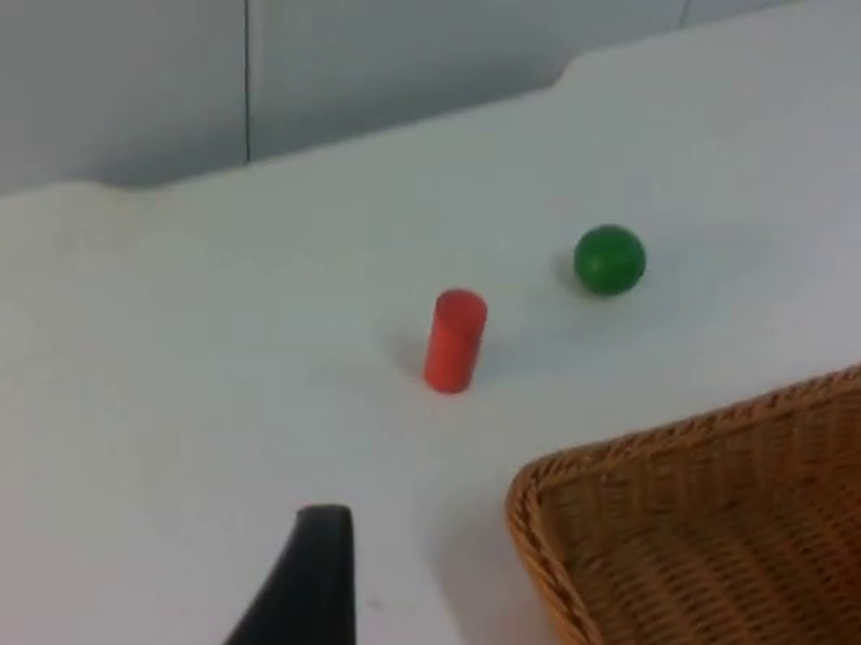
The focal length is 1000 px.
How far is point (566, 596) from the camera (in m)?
0.440
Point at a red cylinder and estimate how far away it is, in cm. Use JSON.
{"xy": [459, 317], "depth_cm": 56.8}
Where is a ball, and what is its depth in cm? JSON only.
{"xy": [608, 252], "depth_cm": 64.1}
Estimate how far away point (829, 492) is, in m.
0.548
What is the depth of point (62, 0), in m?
0.623
